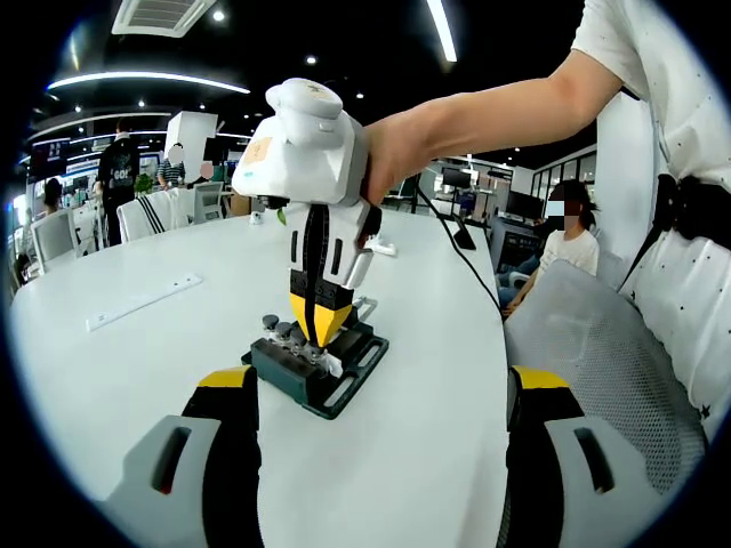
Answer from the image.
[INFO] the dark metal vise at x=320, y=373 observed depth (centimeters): 18.8
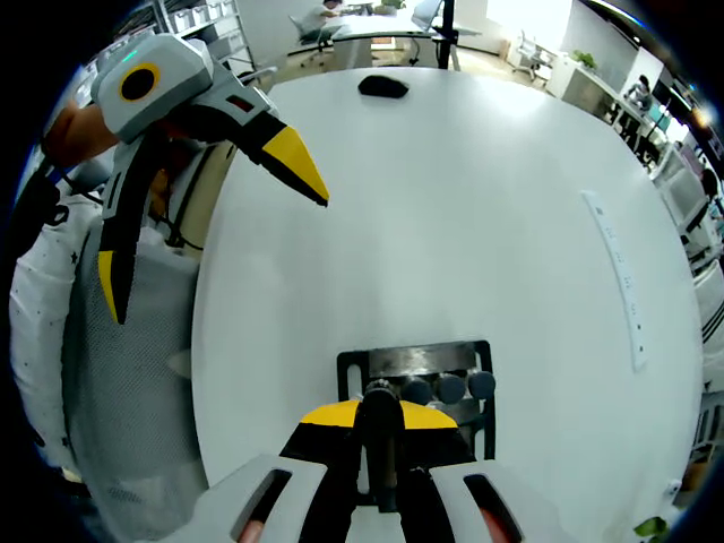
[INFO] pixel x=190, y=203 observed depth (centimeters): 125.5
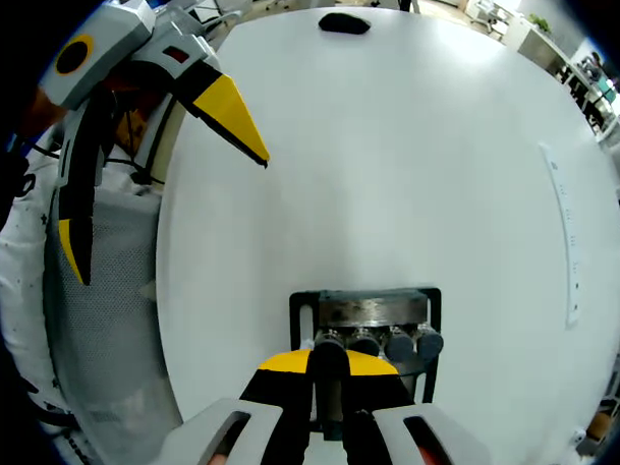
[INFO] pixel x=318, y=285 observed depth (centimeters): 18.6
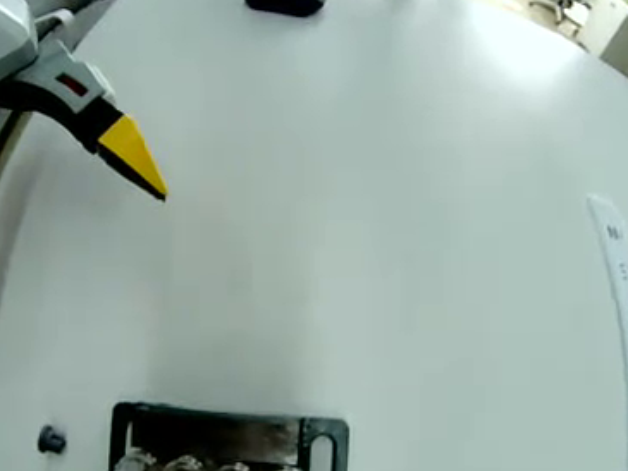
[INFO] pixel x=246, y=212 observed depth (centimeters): 24.4
